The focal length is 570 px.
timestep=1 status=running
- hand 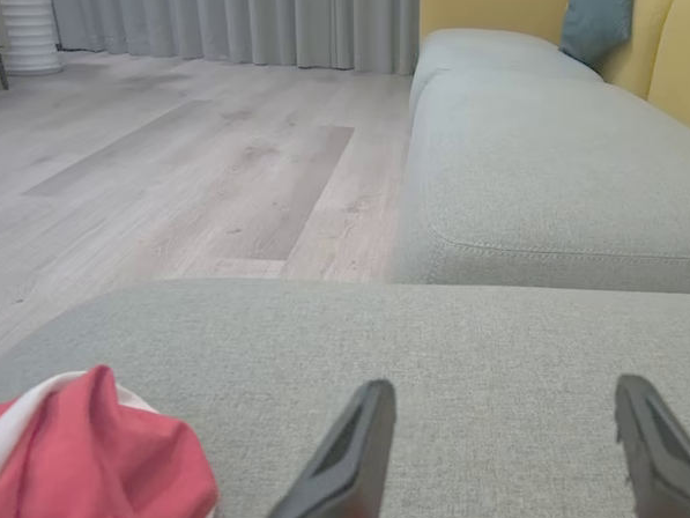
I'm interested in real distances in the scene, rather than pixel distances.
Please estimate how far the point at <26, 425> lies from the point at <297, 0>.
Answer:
372.4 cm.
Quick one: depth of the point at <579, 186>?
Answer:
63.9 cm.
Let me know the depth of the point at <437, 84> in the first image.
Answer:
134.5 cm.
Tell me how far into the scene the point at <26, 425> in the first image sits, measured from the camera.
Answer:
21.0 cm.
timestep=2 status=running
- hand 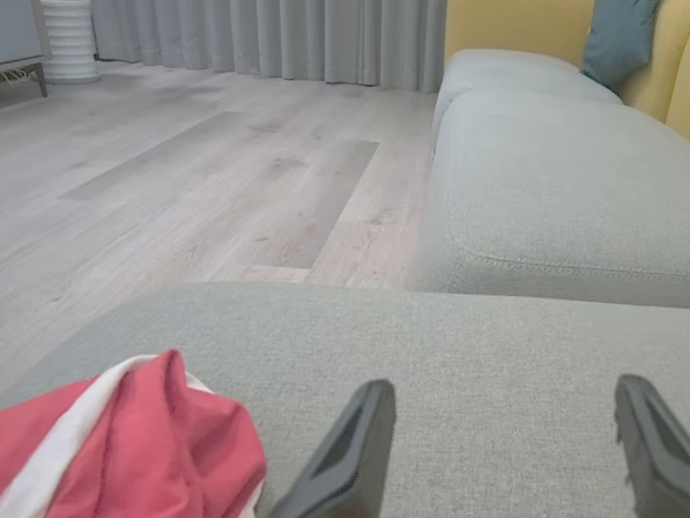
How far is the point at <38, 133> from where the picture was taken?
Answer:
236.6 cm.
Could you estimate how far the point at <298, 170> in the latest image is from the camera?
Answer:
203.8 cm.
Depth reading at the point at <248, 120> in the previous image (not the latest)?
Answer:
248.2 cm.
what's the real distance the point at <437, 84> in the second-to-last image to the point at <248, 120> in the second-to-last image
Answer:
127.5 cm.
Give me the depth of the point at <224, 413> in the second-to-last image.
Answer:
29.3 cm.
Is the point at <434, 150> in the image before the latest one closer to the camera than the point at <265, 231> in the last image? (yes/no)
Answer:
Yes.
